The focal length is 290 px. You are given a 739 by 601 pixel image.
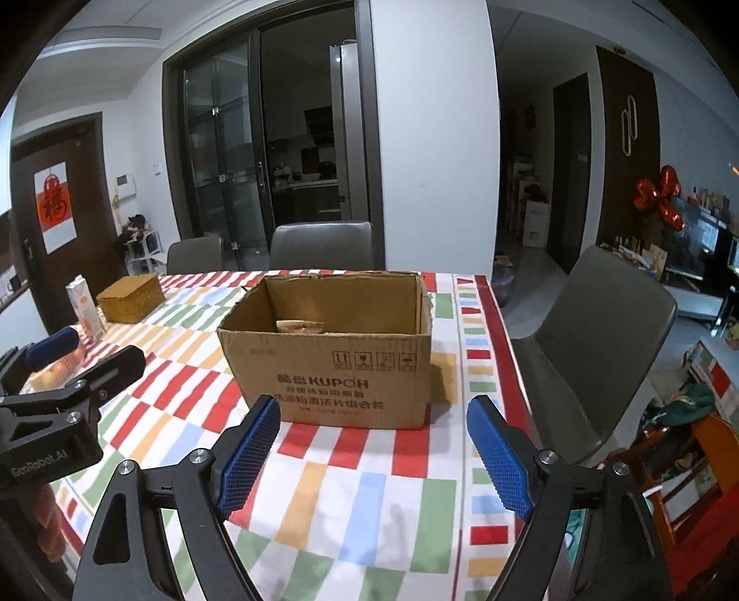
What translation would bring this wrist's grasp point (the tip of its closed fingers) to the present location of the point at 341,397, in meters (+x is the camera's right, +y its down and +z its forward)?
(-0.037, 0.052, 0.180)

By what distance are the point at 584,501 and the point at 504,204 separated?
13.673 ft

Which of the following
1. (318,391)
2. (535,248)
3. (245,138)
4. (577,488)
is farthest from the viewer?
(535,248)

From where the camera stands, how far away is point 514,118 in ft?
9.775

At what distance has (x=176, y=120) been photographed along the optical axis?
131.4cm

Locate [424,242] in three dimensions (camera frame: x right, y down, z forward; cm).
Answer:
(27.0, -40.4, 145.6)

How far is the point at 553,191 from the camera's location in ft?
8.566

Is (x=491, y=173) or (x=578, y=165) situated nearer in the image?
(x=491, y=173)

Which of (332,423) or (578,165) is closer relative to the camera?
(332,423)

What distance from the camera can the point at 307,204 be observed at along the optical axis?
3.442m

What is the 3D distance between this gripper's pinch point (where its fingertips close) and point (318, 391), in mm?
194

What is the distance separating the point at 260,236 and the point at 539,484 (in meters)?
1.997

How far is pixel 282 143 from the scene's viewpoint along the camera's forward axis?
3276mm

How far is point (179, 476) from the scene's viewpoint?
6.1 cm

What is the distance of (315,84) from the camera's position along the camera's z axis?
2650 mm

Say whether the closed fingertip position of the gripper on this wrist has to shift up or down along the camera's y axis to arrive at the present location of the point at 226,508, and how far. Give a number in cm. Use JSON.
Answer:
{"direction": "down", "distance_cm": 1.9}

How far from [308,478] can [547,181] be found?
377.8cm

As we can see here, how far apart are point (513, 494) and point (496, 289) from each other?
6.583 ft

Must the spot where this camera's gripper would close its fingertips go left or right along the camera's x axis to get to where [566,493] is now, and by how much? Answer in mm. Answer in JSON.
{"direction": "right", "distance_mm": 54}

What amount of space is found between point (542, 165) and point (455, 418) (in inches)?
147.53

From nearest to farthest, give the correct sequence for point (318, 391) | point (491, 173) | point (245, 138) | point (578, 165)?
point (318, 391)
point (491, 173)
point (245, 138)
point (578, 165)

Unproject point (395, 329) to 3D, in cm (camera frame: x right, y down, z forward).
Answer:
(3.2, 1.6, 42.4)

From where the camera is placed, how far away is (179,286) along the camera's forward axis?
32.09 inches

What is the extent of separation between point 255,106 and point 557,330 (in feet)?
6.213

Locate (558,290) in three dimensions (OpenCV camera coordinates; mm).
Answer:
(1666, -256, 2178)

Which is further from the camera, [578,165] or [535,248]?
[535,248]

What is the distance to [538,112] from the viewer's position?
2465 mm
